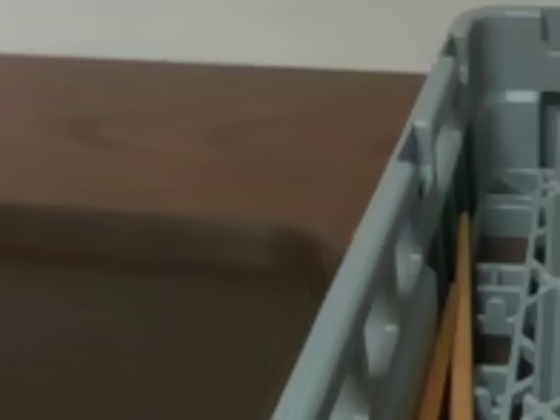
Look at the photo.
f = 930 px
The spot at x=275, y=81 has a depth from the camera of 25.0in.
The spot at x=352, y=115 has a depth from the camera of 22.8in.
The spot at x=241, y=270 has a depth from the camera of 17.4in.
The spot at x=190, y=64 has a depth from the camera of 26.5in.
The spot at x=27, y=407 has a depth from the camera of 15.1in.
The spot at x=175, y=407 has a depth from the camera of 14.5in.
